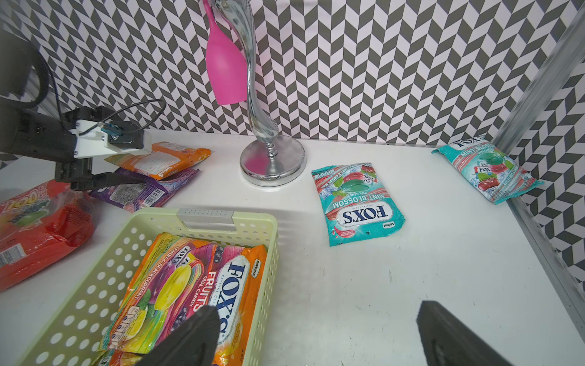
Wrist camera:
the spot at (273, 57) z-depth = 44.2 cm
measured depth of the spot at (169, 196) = 42.6 cm
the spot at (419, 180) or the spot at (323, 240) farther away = the spot at (419, 180)
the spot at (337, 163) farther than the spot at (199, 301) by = 21.7 cm
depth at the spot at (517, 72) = 36.7 cm
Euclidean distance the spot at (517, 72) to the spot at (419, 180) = 24.4 cm
